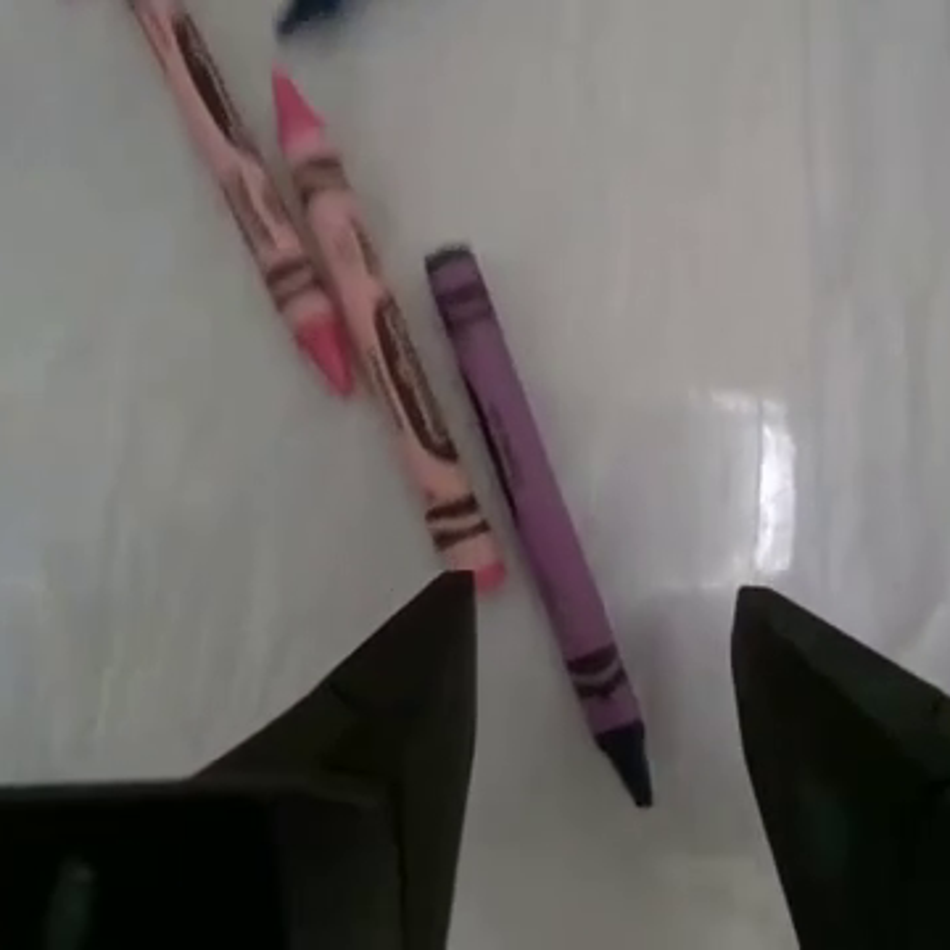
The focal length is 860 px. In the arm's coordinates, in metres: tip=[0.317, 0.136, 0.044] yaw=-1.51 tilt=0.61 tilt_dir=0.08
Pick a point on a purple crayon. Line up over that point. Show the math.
Purple crayon: pixel (563, 579)
Going straight down, the gripper lands at: (599, 633)
Offset right in the image ~ -0.006 m
Offset up in the image ~ 0.007 m
Image right, in the arm's axes = (cos(yaw), sin(yaw)) = (cos(-1.51), sin(-1.51)) = (0.061, -0.998)
Image up, in the arm's axes = (-sin(yaw), cos(yaw)) = (0.998, 0.061)
Move = offset right * image right + offset up * image up = -0.006 * (0.061, -0.998) + 0.007 * (0.998, 0.061) = (0.007, 0.006) m
New position = tip + move = (0.317, 0.136) + (0.007, 0.006) = (0.324, 0.142) m
Length of the move = sqrt(0.007**2 + 0.006**2) = 0.009 m
Lined up to begin with (within 0.02 m)? 0.009 < 0.02, so yes
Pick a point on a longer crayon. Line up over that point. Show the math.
Longer crayon: pixel (457, 526)
Going straight down, the gripper lands at: (599, 633)
Offset right in the image ~ -0.021 m
Offset up in the image ~ 0.015 m
Image right, in the arm's axes = (cos(yaw), sin(yaw)) = (cos(-1.51), sin(-1.51)) = (0.061, -0.998)
Image up, in the arm's axes = (-sin(yaw), cos(yaw)) = (0.998, 0.061)
Move = offset right * image right + offset up * image up = -0.021 * (0.061, -0.998) + 0.015 * (0.998, 0.061) = (0.014, 0.022) m
New position = tip + move = (0.317, 0.136) + (0.014, 0.022) = (0.331, 0.158) m
Length of the move = sqrt(0.014**2 + 0.022**2) = 0.026 m
Lined up to begin with (within 0.02 m)? 0.026 >= 0.02, so no
